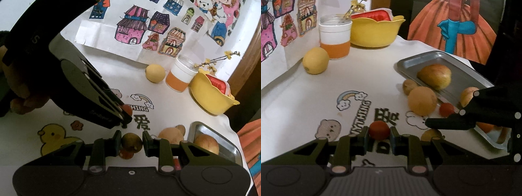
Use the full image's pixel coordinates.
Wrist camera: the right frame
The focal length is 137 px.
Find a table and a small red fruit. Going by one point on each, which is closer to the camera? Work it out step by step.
Table: at (322, 98), depth ≈ 21.4 cm
Small red fruit: at (378, 130), depth ≈ 15.2 cm
Compare the depths: 15.2 < 21.4
Answer: small red fruit
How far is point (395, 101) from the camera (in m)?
0.228
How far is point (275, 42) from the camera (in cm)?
16.2
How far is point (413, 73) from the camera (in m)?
0.302
